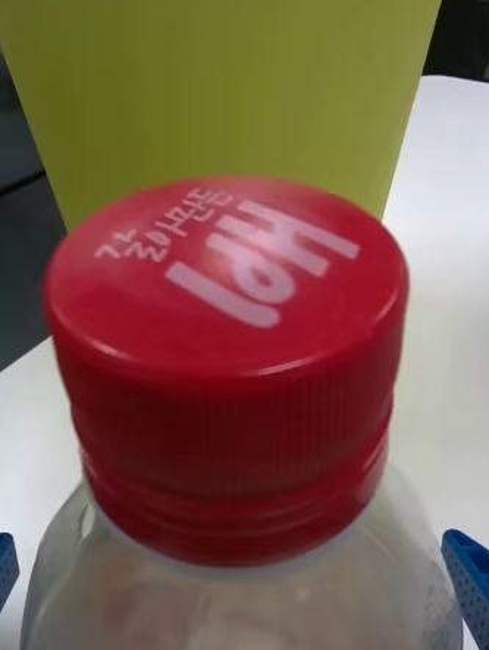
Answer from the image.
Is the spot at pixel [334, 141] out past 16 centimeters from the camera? yes
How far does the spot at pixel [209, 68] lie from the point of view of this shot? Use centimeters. 19.8 centimeters
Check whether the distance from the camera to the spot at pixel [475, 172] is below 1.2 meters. yes
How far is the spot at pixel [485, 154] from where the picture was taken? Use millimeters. 581 millimeters
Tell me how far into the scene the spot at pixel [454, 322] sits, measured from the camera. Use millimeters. 381 millimeters
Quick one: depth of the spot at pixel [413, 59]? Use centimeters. 23.2 centimeters
